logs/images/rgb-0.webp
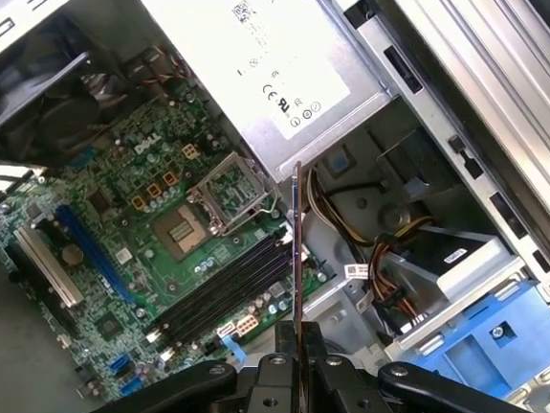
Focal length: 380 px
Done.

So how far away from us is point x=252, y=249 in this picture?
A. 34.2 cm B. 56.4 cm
A
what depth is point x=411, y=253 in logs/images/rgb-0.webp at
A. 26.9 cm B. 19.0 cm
A
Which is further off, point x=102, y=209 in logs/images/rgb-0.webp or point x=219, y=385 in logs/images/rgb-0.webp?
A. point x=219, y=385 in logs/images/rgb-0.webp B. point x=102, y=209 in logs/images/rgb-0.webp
B
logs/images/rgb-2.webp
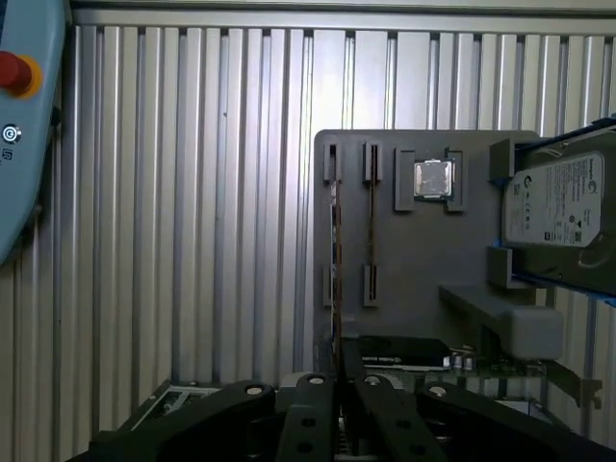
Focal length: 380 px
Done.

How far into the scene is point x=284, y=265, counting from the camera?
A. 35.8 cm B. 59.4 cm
A
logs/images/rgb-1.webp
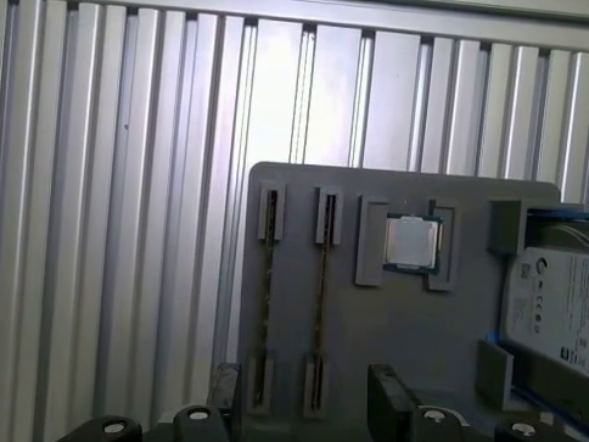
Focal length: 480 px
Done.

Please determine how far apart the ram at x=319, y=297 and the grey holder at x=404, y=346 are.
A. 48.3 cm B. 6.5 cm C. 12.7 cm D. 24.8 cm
B
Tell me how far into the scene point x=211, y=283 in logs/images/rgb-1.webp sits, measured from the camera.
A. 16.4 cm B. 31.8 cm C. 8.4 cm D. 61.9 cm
B
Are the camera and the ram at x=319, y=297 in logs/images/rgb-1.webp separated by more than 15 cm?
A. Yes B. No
A
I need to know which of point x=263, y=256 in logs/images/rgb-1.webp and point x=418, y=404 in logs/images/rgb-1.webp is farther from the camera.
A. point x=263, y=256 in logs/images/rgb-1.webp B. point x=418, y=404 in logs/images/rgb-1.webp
A
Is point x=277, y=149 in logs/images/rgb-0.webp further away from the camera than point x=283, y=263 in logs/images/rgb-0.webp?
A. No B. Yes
A
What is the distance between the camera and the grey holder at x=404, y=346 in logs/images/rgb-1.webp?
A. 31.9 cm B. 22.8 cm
A
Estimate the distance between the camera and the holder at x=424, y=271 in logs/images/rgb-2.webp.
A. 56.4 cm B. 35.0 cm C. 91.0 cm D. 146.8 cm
B
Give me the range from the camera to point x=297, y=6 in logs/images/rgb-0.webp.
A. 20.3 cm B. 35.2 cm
A
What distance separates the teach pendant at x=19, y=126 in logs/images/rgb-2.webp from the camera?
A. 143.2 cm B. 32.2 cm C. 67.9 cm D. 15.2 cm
B
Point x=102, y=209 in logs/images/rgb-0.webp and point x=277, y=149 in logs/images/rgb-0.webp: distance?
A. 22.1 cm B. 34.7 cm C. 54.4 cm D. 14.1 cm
A
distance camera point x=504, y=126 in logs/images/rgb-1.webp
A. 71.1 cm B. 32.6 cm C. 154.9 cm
B
